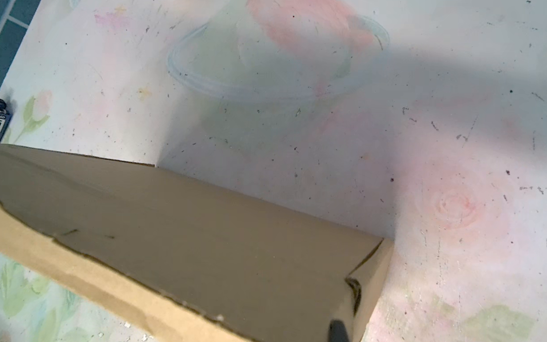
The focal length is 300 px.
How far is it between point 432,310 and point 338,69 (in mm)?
231

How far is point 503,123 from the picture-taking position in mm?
234

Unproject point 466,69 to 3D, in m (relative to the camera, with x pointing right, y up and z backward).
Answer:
(0.181, 0.088, -0.253)

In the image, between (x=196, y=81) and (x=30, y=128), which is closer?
(x=196, y=81)

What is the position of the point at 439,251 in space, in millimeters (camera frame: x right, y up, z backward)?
(145, -66, -243)

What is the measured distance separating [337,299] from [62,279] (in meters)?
0.094

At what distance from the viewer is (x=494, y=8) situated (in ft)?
0.819

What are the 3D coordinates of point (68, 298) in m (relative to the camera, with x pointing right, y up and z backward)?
(-0.246, -0.145, -0.417)

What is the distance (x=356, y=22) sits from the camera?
0.307 m

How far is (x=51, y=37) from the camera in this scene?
525mm

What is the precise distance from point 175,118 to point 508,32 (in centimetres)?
37.0

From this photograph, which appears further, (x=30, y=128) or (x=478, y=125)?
(x=30, y=128)

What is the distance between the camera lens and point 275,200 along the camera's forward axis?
1.042 feet

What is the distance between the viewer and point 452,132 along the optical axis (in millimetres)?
251

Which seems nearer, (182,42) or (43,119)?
(182,42)

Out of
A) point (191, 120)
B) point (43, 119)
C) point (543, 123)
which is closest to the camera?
point (543, 123)

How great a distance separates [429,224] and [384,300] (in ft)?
0.246

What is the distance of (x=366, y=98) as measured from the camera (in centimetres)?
29.1

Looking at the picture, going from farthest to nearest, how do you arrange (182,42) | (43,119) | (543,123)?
(43,119), (182,42), (543,123)

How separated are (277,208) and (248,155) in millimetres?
72

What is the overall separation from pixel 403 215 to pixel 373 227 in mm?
29

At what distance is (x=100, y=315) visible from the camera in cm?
39.2

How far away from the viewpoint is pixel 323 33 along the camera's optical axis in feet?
1.056
